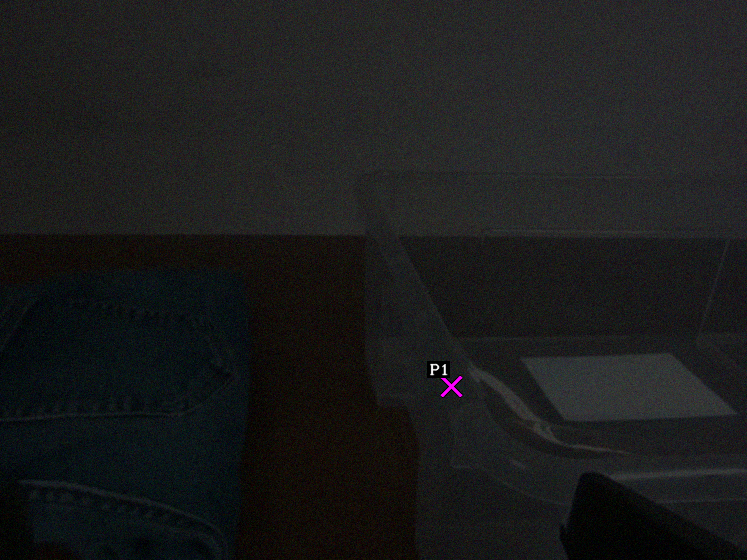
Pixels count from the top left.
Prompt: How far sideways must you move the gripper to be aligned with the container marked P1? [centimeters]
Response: right: 4.9 cm

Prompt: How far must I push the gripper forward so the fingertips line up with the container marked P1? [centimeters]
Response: 8.2 cm

